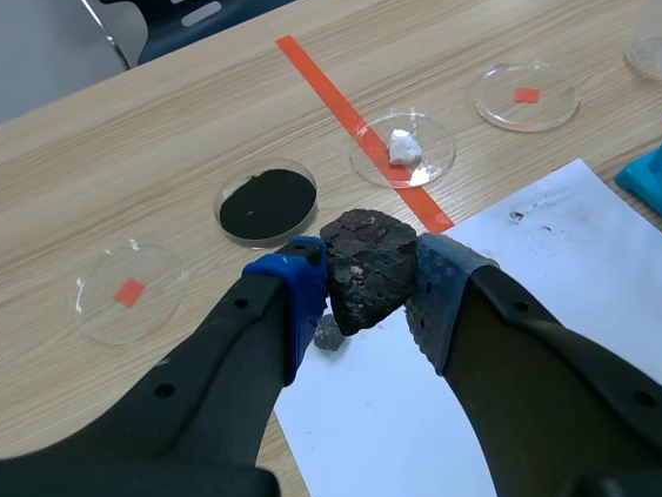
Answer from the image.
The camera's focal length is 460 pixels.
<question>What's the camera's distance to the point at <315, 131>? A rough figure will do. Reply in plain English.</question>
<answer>About 17 in from the camera.</answer>
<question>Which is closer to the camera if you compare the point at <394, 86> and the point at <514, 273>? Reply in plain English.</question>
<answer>The nearer one is the point at <514, 273>.</answer>
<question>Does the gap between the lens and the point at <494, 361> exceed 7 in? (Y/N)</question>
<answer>N</answer>
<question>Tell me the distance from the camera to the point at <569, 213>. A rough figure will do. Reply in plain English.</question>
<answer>14 in or so.</answer>
